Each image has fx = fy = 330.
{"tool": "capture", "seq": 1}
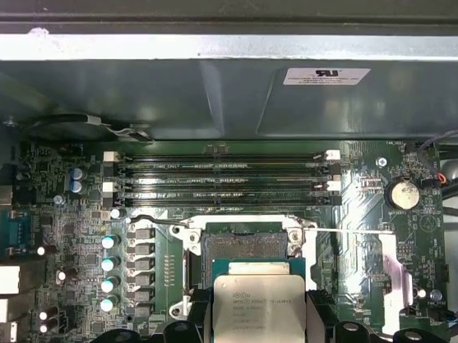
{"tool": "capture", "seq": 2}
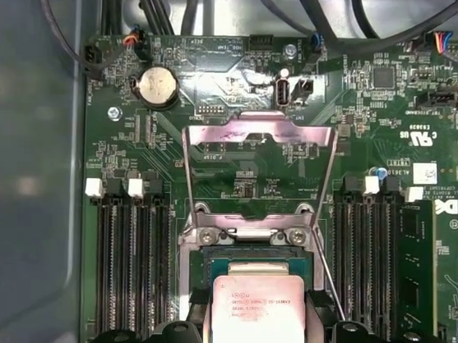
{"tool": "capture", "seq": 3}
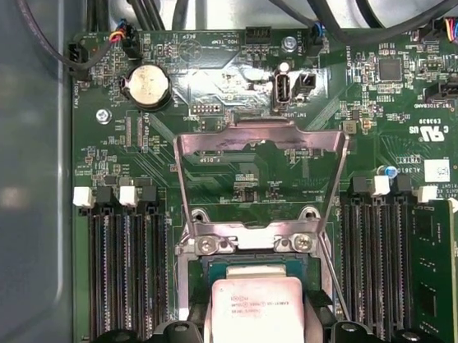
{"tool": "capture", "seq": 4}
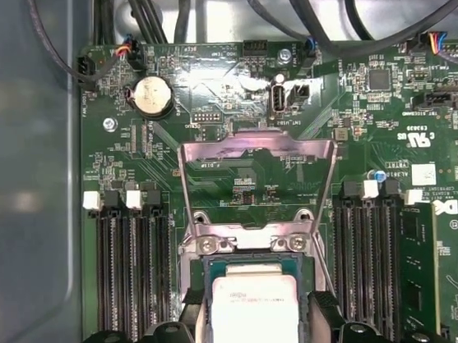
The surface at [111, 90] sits 18.0 cm from the camera.
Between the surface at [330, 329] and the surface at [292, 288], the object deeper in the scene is the surface at [292, 288].
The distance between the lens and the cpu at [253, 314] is 16.3 cm.
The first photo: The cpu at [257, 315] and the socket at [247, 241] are 8.3 cm apart.
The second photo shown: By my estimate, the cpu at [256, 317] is 14.4 cm from the camera.
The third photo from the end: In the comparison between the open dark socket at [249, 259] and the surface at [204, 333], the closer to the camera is the surface at [204, 333].
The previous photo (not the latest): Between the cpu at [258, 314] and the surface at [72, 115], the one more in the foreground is the cpu at [258, 314].
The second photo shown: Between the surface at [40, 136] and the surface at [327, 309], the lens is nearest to the surface at [327, 309].
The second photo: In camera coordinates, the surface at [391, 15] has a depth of 19.4 cm.
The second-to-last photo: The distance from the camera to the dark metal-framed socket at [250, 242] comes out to 15.7 cm.
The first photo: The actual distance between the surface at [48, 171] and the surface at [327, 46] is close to 21.9 cm.
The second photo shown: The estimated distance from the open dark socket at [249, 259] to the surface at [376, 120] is 10.3 cm.
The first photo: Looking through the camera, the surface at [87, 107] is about 17.3 cm away.
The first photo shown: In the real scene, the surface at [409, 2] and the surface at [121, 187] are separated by 19.0 cm, point to point.
